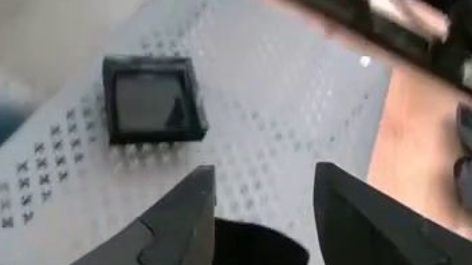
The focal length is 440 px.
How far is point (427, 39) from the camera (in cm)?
71.4
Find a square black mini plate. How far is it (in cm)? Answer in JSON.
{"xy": [156, 115], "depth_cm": 28.9}
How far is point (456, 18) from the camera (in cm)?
63.9
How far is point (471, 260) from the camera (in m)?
0.060
